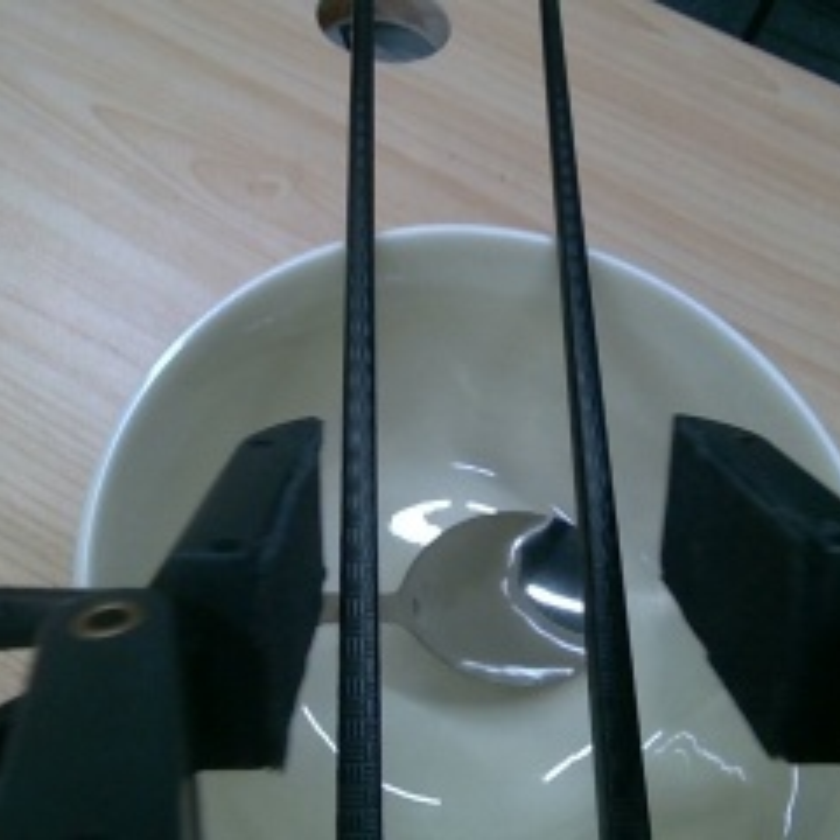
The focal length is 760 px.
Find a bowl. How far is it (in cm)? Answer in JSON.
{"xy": [215, 376], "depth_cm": 12.5}
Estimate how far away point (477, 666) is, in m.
0.142
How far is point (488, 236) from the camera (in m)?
0.139
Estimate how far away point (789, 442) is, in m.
0.132
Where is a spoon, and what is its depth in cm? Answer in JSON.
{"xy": [484, 607], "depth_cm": 14.5}
